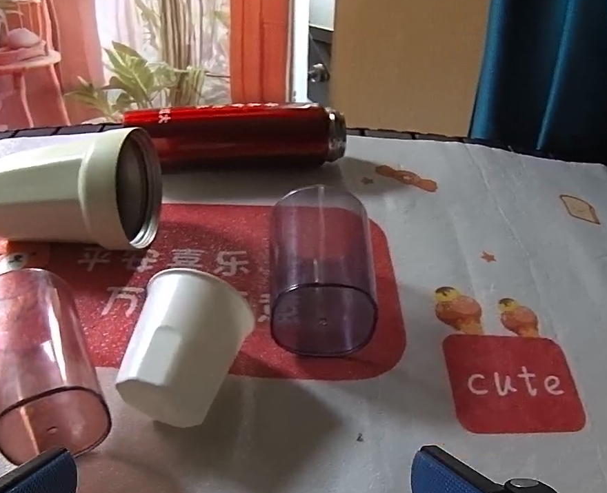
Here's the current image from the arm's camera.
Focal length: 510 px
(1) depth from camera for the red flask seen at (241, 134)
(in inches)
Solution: 17.8 in.
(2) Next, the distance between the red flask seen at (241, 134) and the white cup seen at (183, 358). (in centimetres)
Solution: 26.6 cm.
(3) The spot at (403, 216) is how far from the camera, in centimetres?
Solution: 42.5 cm.
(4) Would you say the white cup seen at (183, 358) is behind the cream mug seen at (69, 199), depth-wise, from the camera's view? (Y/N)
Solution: N.
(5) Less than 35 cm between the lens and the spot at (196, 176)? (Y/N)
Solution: N.
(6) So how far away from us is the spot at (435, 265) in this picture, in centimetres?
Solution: 38.1 cm.
